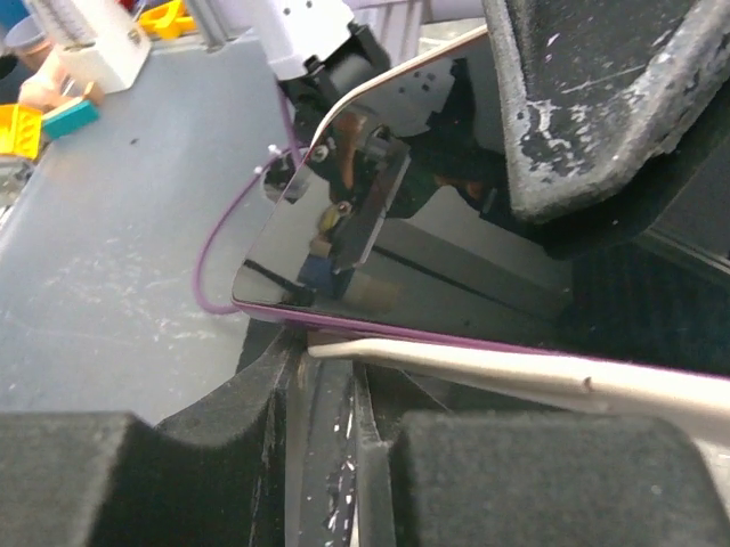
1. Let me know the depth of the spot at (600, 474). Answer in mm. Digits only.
31
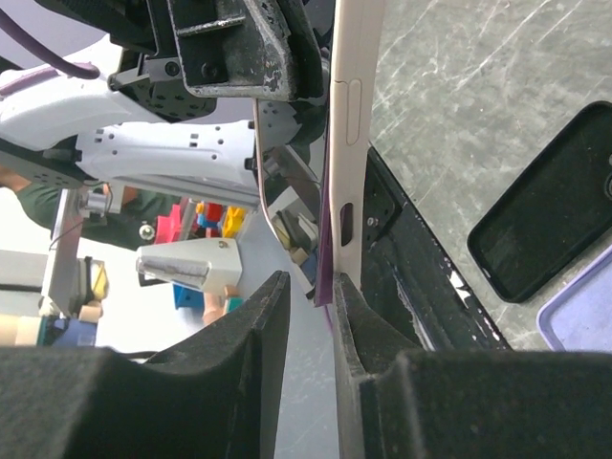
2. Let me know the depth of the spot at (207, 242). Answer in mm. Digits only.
903
